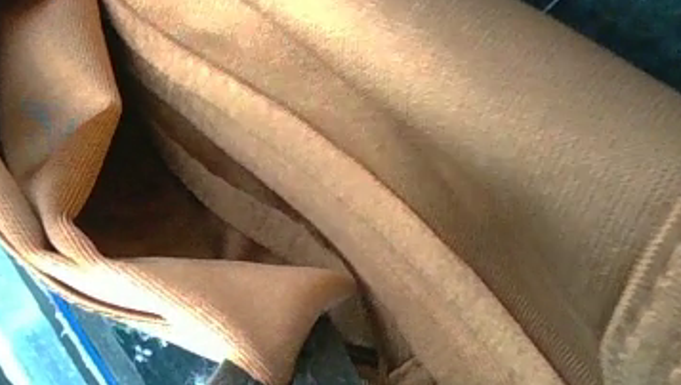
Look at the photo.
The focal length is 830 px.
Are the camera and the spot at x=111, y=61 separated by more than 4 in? Yes.
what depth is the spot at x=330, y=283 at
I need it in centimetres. 13.1 cm.
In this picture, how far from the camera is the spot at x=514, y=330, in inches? 4.3 in.
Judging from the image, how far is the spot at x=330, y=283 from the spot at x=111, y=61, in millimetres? 63 mm.
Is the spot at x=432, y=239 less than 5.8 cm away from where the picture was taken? No.
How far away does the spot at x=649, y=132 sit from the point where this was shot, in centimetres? 8.5 cm.
